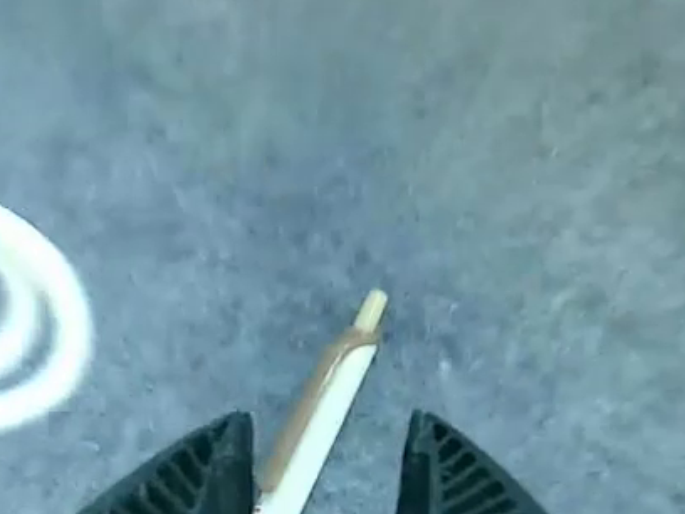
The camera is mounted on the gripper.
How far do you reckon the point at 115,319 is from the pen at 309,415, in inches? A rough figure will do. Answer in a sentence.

The vector from the point at 115,319 to the pen at 309,415 has a length of 3 in.

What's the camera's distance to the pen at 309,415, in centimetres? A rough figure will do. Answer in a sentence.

The z-distance from the camera to the pen at 309,415 is 18 cm.

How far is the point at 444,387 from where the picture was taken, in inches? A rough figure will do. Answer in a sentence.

The distance between the lens and the point at 444,387 is 7 in.

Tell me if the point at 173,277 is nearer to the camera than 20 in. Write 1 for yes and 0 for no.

1

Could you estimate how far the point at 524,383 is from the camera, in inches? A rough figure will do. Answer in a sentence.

From the viewpoint of this photo, the point at 524,383 is 7 in away.

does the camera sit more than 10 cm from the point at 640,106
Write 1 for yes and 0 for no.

1

